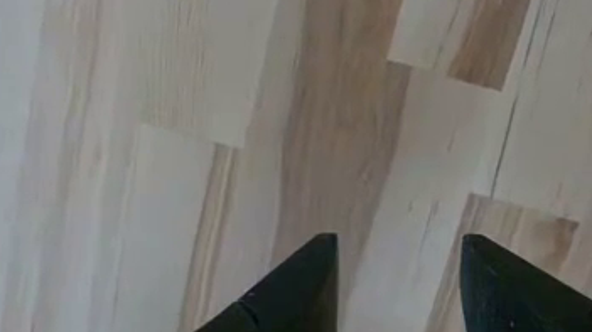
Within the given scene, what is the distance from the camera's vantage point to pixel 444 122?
0.659 feet

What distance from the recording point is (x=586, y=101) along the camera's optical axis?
0.623ft

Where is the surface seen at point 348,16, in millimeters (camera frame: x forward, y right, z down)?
(200, 20, -55)

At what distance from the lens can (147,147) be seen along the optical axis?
22.4cm

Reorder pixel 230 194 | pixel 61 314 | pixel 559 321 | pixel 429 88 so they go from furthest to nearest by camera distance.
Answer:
pixel 61 314 → pixel 230 194 → pixel 429 88 → pixel 559 321

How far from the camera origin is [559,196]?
0.20m

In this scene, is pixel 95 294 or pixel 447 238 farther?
pixel 95 294

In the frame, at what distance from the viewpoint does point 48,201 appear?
23.6cm

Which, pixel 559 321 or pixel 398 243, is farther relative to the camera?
pixel 398 243

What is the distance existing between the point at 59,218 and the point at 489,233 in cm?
17.5

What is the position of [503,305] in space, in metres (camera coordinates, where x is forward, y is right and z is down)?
(0.079, 0.031, 0.021)

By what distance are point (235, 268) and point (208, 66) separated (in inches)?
3.22

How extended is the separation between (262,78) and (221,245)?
0.228 feet

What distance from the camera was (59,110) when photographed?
0.23m

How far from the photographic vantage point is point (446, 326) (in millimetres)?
216

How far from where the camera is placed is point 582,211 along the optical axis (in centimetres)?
19.8

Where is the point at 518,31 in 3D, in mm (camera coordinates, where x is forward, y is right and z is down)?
(190, 81, -49)

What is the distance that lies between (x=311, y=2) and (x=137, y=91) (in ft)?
0.25

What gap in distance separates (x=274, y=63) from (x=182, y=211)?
0.07m

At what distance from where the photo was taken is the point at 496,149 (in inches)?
7.84

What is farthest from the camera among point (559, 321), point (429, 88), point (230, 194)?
point (230, 194)

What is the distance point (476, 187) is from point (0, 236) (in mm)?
198
